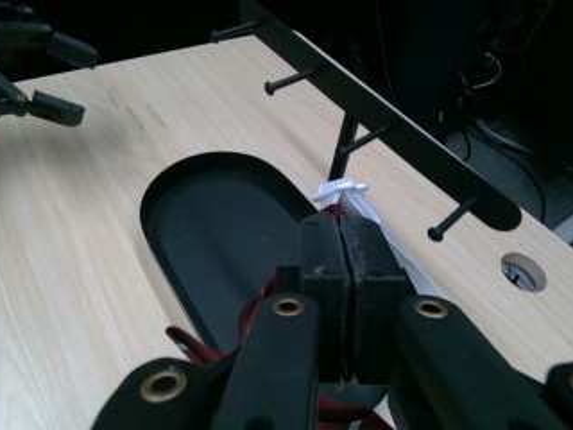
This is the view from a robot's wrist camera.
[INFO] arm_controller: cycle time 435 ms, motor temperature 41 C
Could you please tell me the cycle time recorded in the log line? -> It is 435 ms.
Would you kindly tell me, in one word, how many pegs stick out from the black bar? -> Four
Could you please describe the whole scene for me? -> A black gripper reaches over a light wooden table, holding something with white and dark red parts above a black tray with rounded ends. Behind it stands a black bar with pegs sticking out, and part of another robotic gripper shows at the upper left. The background is dark, with some cables visible on the right.
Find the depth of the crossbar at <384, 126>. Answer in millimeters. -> 233 mm
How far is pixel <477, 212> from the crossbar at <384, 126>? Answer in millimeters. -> 73 mm
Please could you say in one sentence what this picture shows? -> It shows a black robotic gripper holding a white and dark red item over a wooden table, near a rack with pegs.
